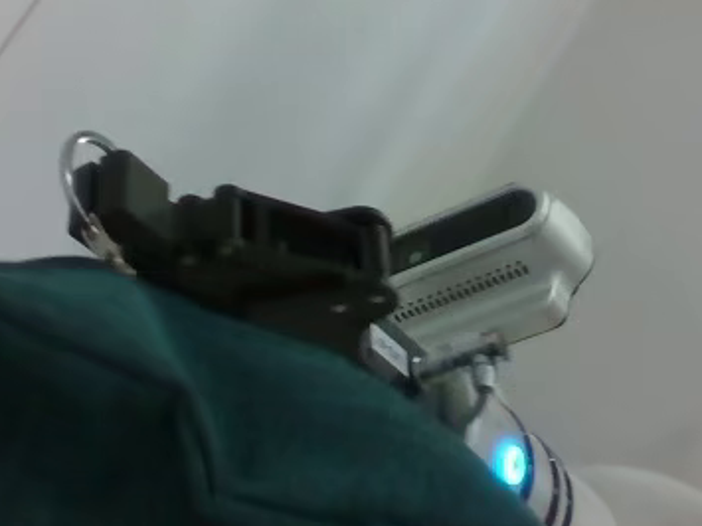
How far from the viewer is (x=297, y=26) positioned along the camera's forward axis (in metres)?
0.89

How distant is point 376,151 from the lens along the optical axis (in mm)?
1193

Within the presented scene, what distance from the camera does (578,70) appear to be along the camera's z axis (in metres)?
1.67

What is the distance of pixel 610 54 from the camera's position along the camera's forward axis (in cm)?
167.5

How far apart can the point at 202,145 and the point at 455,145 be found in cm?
62.1

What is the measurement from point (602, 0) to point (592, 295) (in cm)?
41.3

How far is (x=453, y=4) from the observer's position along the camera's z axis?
117.1 centimetres

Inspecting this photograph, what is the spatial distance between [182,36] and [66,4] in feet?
0.41

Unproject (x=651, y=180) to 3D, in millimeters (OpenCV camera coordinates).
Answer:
(404, -111, 1641)

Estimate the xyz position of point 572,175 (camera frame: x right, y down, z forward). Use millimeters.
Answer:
(301, -120, 1647)

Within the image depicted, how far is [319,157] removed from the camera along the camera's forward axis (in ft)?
3.50

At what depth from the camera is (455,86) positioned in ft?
4.31

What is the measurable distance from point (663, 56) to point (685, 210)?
0.716 ft

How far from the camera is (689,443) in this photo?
1.58 meters

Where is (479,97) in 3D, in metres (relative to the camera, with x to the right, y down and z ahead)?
(0.151, -0.195, 1.420)

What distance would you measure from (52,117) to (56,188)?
59 mm

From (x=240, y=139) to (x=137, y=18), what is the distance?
0.21 m

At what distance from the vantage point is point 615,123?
5.438ft
